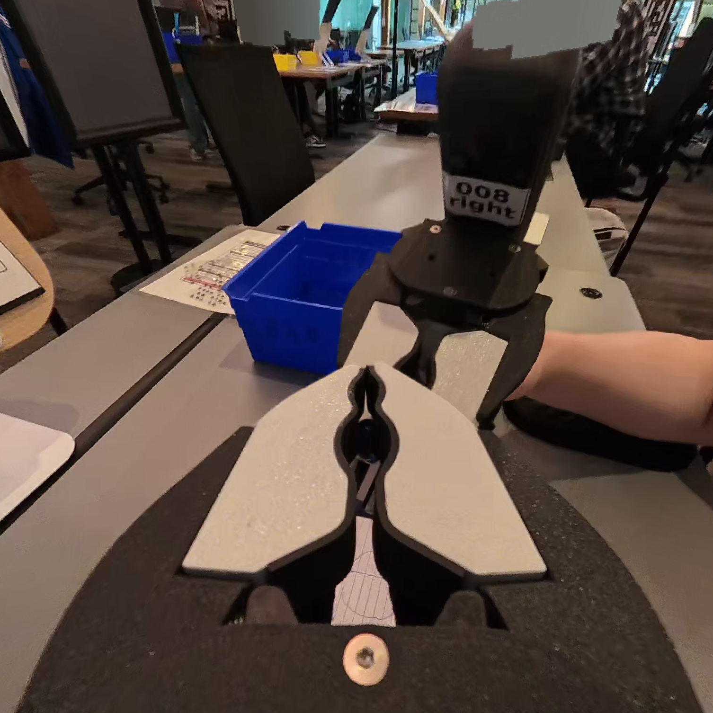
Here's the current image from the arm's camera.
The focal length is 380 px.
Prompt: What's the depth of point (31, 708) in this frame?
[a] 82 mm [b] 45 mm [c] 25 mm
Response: [b] 45 mm

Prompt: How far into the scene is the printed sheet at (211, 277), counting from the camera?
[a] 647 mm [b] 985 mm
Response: [a] 647 mm

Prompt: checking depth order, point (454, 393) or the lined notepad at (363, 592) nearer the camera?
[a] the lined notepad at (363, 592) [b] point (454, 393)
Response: [b] point (454, 393)

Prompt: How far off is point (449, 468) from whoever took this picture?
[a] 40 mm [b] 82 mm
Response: [b] 82 mm

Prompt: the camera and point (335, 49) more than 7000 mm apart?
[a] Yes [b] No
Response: [b] No

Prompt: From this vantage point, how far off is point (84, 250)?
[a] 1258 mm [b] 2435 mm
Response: [b] 2435 mm

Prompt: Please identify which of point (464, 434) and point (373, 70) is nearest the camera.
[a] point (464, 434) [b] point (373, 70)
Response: [a] point (464, 434)

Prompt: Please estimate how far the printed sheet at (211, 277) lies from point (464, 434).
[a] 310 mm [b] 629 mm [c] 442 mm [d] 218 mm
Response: [b] 629 mm

